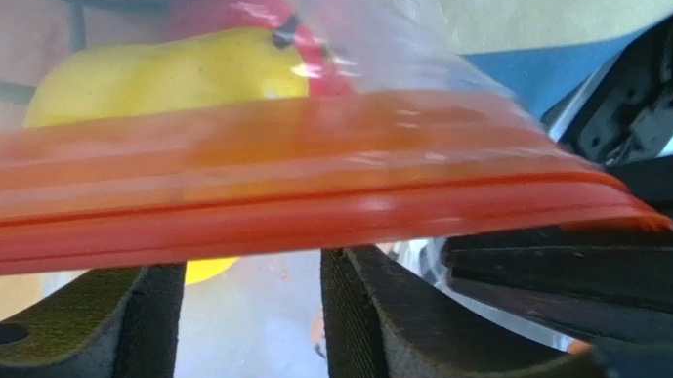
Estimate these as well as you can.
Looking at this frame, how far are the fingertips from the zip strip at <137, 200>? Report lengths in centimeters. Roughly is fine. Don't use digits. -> Six centimetres
